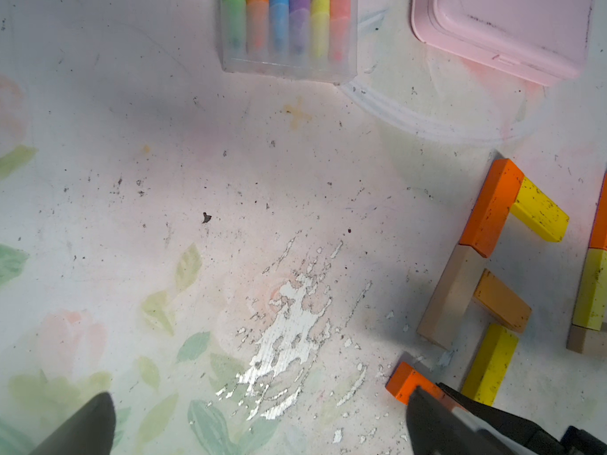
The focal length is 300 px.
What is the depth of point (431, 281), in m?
0.279
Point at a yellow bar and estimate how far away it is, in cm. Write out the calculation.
Position in the image: (539, 213)
Edges: (527, 226), (551, 200)
Apparent size = √((551 - 527)² + (226 - 200)²) = 35 px
Real size ≈ 3.5 cm
Distance from the camera = focal length · real size / apparent size = 300 · 3.5 / 35 = 30.0 cm
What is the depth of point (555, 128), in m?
0.323
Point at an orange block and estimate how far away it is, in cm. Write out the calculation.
Position in the image: (504, 180)
Edges: (474, 249), (512, 162)
Apparent size = √((512 - 474)² + (249 - 162)²) = 95 px
Real size ≈ 8.9 cm
Distance from the camera = focal length · real size / apparent size = 300 · 8.9 / 95 = 28.1 cm
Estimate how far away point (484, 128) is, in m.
0.287
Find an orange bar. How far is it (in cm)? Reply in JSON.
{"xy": [495, 296], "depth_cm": 29.2}
